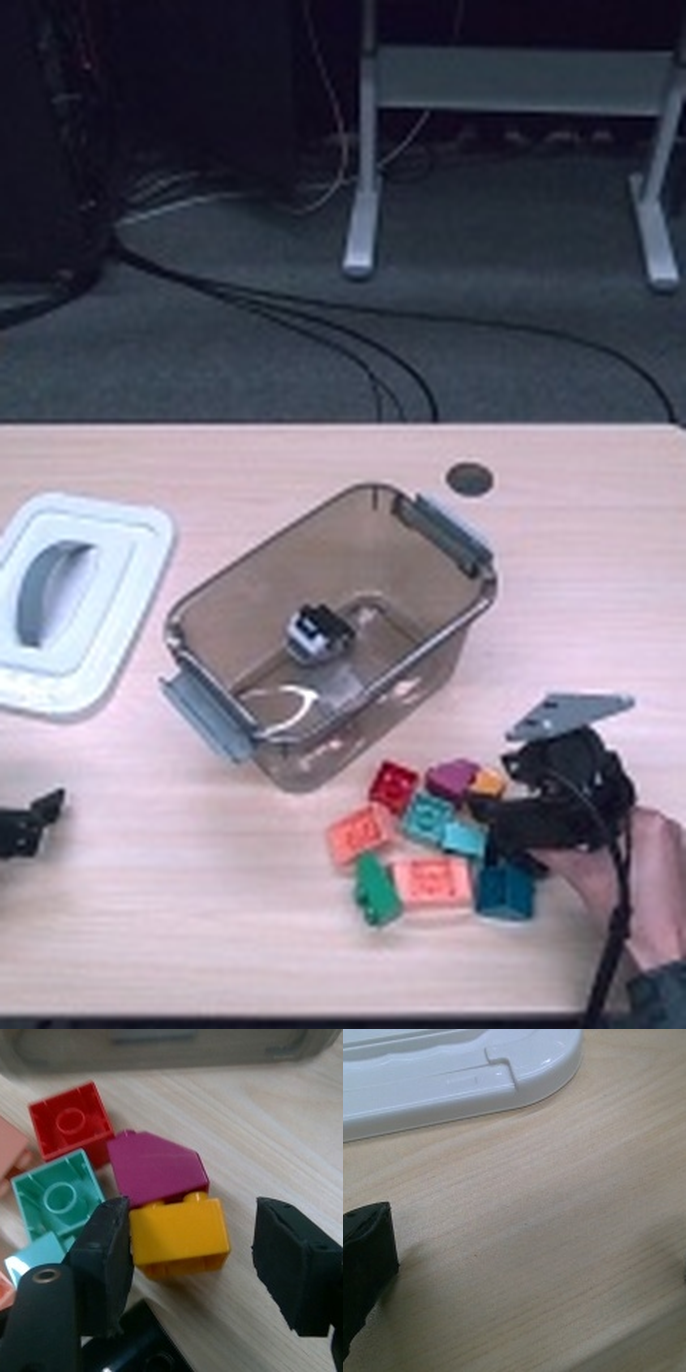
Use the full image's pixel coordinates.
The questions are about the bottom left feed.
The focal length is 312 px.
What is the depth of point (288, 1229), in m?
0.076
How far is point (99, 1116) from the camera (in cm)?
14.2
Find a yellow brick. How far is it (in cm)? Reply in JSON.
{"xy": [180, 1237], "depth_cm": 10.2}
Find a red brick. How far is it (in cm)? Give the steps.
Pixel: (70, 1118)
Endpoints: (38, 1145), (108, 1119)
Apparent span = √((108 - 38)² + (1145 - 1119)²) = 75 px
Actual span ≈ 3.2 cm
Distance from the camera = focal length × actual span / apparent span = 312 × 3.2 / 75 = 13.3 cm
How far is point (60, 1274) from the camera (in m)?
0.065
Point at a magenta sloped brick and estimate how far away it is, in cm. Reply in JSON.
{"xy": [156, 1166], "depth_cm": 11.3}
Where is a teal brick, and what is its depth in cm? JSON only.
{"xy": [57, 1195], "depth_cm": 12.6}
